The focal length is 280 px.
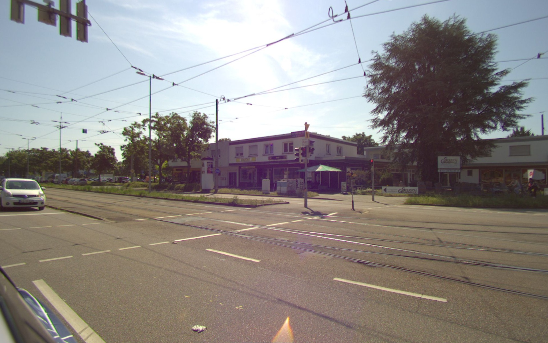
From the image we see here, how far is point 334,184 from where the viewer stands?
3464cm

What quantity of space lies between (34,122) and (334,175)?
94.8ft

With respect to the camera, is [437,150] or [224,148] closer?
[437,150]

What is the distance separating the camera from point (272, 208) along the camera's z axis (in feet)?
48.3

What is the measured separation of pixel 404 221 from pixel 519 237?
346 cm

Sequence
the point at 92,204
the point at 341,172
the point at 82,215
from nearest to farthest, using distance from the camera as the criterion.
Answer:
the point at 82,215
the point at 92,204
the point at 341,172

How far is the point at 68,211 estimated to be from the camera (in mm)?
13546

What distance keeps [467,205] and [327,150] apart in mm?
20827

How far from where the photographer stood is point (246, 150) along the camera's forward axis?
40470 millimetres

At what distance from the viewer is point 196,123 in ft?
123

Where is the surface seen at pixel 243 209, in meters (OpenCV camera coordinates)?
(-1.40, 1.98, 14.92)

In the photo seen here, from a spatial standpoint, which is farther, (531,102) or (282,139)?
(282,139)

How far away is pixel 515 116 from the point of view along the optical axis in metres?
27.6

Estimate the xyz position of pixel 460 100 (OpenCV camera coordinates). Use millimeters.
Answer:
(17714, -6353, 26462)

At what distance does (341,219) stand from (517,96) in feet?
97.7

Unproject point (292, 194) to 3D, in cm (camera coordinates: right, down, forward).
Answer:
(216, 226, 2733)

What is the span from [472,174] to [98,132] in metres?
48.4

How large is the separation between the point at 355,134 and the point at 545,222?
51.5 metres

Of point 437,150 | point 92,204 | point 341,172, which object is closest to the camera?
point 92,204

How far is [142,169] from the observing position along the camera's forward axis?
63751 millimetres

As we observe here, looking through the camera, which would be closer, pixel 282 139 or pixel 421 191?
pixel 421 191

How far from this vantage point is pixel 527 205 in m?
18.1

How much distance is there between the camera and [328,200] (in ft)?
75.8
